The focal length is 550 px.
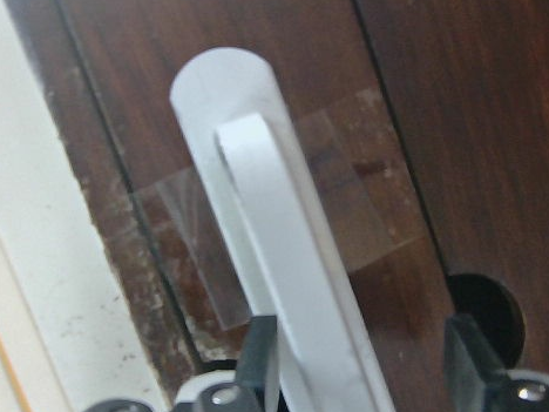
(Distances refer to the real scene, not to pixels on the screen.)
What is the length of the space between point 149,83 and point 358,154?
0.209 feet

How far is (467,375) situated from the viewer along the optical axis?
12.0cm

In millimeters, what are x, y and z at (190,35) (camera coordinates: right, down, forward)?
(-24, -49, 160)

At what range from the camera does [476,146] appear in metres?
0.164

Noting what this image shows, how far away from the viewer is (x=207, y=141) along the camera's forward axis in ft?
0.512

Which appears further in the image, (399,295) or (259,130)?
(399,295)

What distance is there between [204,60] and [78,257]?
2.72 inches

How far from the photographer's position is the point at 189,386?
0.131m

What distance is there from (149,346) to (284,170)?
7.2 centimetres

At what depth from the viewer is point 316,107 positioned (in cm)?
16.2

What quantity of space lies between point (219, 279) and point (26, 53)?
0.084m

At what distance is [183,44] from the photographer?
0.160m

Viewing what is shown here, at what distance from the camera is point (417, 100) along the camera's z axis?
0.533 feet

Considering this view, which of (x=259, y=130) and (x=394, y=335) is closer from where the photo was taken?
(x=259, y=130)

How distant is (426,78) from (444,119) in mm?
13

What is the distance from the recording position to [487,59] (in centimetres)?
16.2

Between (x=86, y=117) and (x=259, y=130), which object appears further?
(x=86, y=117)

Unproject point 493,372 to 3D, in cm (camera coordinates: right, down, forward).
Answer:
(4.5, 3.4, 11.1)

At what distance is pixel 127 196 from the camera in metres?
0.163

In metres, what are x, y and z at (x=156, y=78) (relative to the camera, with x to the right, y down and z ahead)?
(-0.034, -0.037, 0.160)

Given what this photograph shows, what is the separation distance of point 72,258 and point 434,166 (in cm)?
11.2
